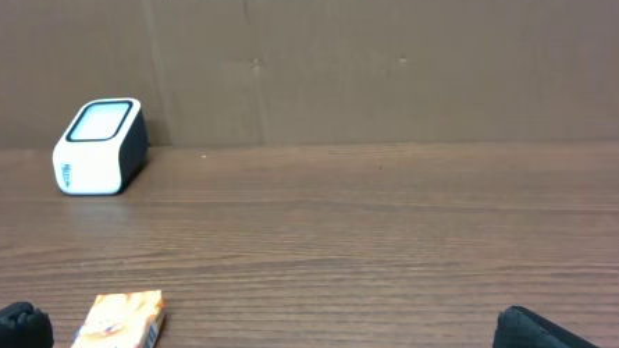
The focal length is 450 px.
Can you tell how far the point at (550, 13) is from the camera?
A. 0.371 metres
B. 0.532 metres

B.

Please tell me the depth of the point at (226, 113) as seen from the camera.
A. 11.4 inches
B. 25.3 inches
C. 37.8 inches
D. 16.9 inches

B.

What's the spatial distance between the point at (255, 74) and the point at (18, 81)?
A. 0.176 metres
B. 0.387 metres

B.

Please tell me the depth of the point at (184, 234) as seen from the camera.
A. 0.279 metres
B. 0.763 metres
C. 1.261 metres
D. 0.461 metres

D.

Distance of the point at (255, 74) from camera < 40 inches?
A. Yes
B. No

A.

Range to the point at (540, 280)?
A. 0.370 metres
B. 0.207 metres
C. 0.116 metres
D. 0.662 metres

A.

